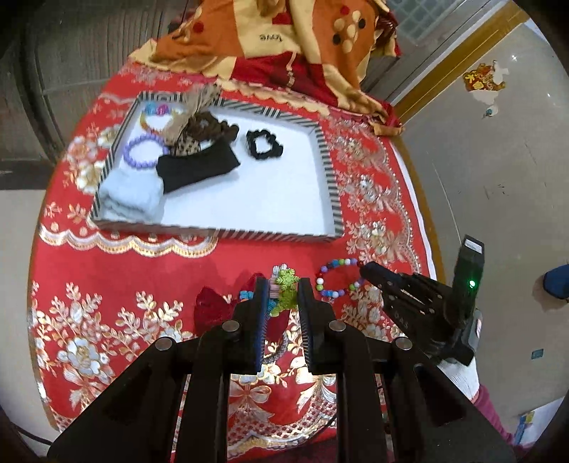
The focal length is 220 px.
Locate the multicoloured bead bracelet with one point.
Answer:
[338,281]

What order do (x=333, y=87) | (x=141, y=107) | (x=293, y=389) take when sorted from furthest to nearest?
1. (x=333, y=87)
2. (x=141, y=107)
3. (x=293, y=389)

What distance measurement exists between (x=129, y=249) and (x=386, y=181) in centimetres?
51.9

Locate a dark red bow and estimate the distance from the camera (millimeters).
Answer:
[213, 306], 219 millimeters

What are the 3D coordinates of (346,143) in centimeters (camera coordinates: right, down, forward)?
(14.7, -20.3, 45.4)

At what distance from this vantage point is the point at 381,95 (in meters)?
0.728

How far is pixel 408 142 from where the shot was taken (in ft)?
2.614

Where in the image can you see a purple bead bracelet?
[142,151]

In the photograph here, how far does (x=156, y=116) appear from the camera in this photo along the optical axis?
0.920ft

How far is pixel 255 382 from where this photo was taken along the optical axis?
0.728 ft

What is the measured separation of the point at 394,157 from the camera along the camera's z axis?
535 mm

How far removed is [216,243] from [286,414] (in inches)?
9.81

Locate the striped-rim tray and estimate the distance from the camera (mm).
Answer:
(331, 171), 342 mm

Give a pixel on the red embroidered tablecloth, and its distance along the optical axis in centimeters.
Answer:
(142, 271), 21.5 centimeters

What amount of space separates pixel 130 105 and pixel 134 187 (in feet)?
0.696

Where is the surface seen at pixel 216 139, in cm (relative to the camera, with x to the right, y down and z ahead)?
(-9.7, -13.9, 29.7)

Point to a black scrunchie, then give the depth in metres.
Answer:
[264, 141], 0.349 metres

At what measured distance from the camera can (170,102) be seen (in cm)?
28.4

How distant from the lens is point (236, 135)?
0.308 meters

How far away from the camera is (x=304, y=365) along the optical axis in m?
0.253

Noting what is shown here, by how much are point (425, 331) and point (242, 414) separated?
230 millimetres

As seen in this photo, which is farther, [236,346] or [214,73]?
[214,73]

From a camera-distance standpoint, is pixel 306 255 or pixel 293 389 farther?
pixel 306 255
